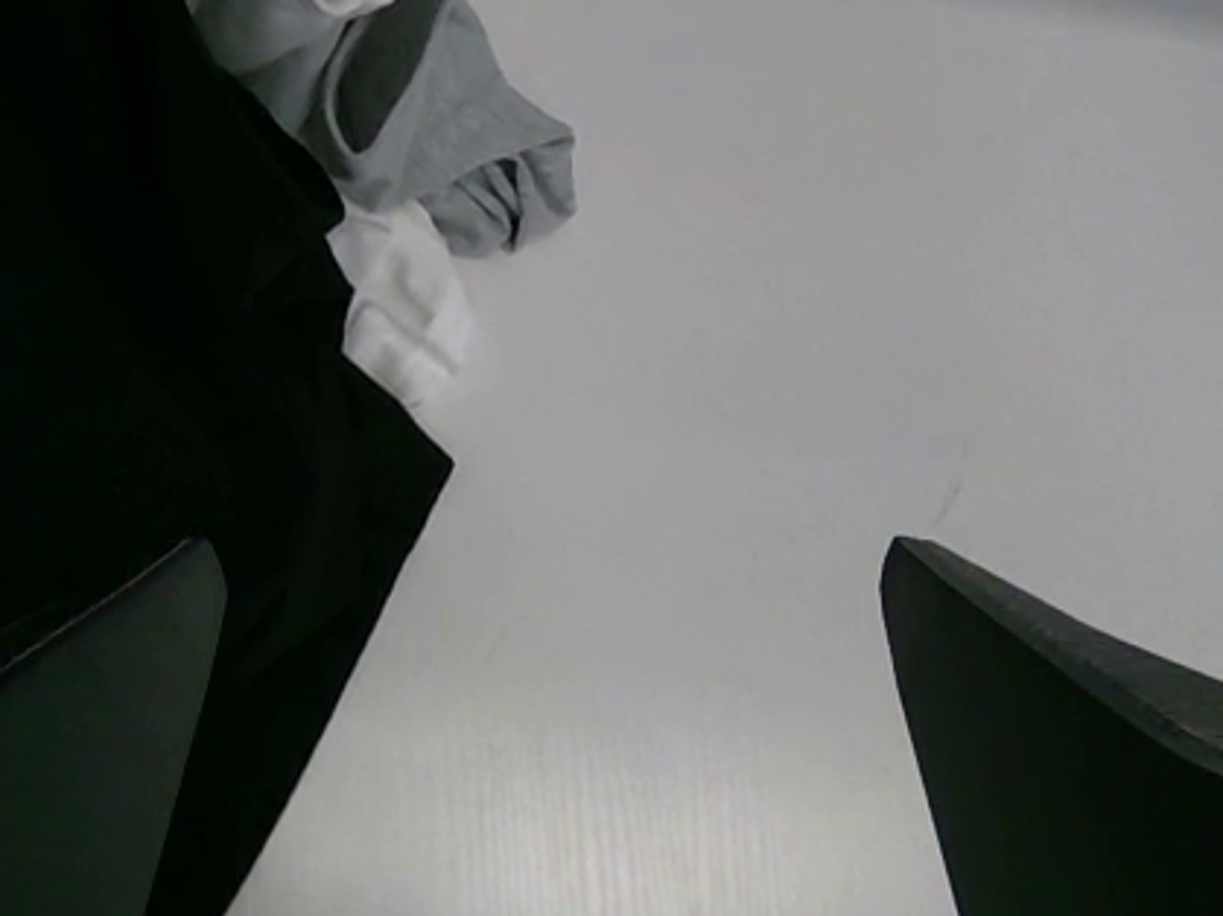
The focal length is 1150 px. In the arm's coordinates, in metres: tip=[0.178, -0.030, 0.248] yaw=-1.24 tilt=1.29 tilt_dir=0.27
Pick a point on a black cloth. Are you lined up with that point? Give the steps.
Black cloth: at (135, 380)
Going straight down, the gripper lands at: (407, 767)
Gap right in the image ≈ -0.092 m
Gap up in the image ≈ 0.108 m
Image right, in the arm's axes = (cos(yaw), sin(yaw)) = (cos(-1.24), sin(-1.24)) = (0.325, -0.946)
Image up, in the arm's axes = (-sin(yaw), cos(yaw)) = (0.946, 0.325)
Move = gap right × image right + gap up × image up = -0.092 × (0.325, -0.946) + 0.108 × (0.946, 0.325) = (0.072, 0.122) m
Goal = tip + move = (0.178, -0.030) + (0.072, 0.122) = (0.250, 0.092) m
Length of the move = √(0.072² + 0.122²) = 0.142 m
Lined up (within 0.02 m)? 0.142 ≥ 0.02, so no
